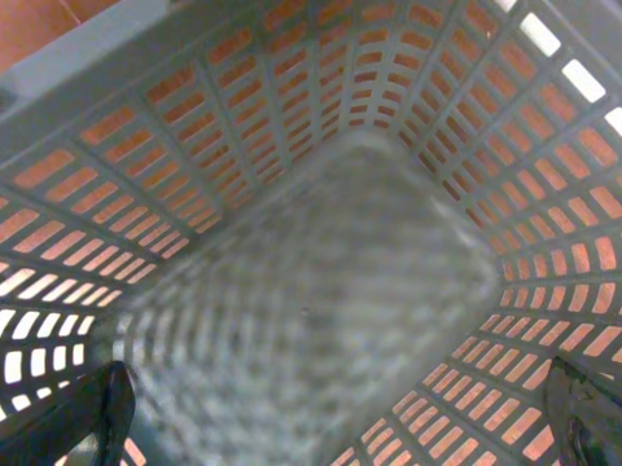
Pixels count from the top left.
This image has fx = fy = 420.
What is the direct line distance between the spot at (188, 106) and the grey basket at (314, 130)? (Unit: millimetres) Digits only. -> 158
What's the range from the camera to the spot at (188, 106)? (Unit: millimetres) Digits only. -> 240
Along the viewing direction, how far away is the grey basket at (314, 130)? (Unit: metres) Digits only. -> 0.379
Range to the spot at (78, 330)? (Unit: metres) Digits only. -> 0.367
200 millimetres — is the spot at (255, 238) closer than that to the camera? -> No.
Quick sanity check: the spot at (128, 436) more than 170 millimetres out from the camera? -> Yes.
